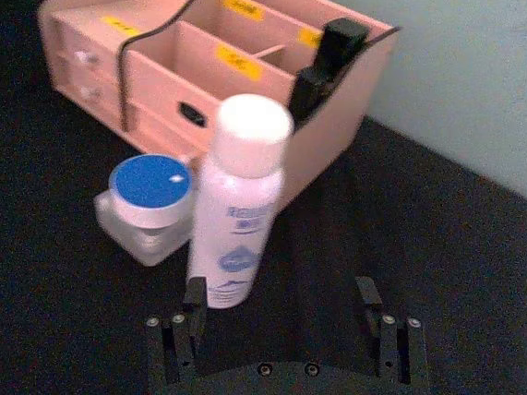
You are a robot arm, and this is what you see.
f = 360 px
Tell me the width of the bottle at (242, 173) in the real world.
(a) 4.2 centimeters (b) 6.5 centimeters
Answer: a
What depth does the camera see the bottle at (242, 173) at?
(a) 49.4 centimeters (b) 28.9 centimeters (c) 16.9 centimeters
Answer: c
